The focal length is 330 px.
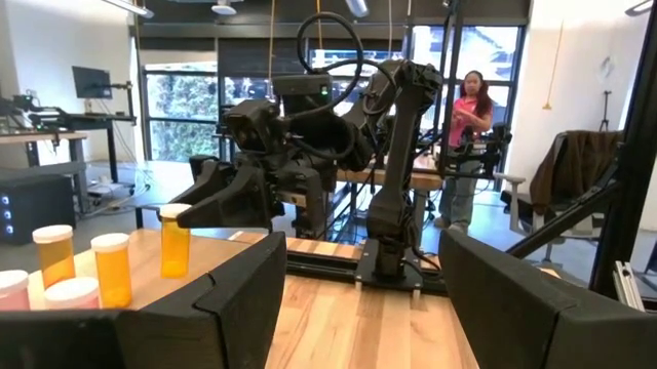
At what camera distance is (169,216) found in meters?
0.277

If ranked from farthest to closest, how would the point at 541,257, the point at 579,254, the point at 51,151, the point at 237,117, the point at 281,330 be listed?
1. the point at 51,151
2. the point at 579,254
3. the point at 541,257
4. the point at 281,330
5. the point at 237,117

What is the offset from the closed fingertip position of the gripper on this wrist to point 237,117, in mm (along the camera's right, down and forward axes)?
(-101, -87, 212)

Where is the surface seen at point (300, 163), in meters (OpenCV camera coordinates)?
(-0.034, -0.026, 0.362)

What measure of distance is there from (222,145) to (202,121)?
17.26 inches

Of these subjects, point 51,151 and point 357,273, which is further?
point 51,151

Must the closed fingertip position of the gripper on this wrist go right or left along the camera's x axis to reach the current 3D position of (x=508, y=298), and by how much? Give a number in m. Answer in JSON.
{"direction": "right", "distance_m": 0.027}

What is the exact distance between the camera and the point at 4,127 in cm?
276.5

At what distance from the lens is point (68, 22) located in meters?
3.614

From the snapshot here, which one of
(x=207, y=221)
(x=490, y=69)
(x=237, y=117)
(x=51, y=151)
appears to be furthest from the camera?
(x=490, y=69)

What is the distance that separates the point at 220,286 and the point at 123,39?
5.354 meters

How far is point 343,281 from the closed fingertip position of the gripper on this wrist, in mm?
569

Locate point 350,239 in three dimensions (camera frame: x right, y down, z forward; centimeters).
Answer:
(14.7, 41.0, 264.0)

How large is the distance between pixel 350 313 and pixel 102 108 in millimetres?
4088

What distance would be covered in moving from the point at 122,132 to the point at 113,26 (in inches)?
52.71

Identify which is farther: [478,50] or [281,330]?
[478,50]

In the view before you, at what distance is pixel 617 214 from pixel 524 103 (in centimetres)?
402.4

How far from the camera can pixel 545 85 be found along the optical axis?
3832mm

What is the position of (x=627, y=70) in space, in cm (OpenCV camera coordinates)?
(314.5, -125.1, 350.0)

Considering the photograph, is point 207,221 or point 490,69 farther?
point 490,69

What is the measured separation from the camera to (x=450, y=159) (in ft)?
6.631

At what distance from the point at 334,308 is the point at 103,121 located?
13.040ft

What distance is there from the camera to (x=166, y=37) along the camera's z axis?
4.579 m

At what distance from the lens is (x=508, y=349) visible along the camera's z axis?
0.071m

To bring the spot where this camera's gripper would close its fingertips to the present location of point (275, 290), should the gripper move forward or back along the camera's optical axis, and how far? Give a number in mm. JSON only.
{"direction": "back", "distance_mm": 19}

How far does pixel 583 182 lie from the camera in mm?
1977

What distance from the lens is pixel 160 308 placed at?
0.060 metres
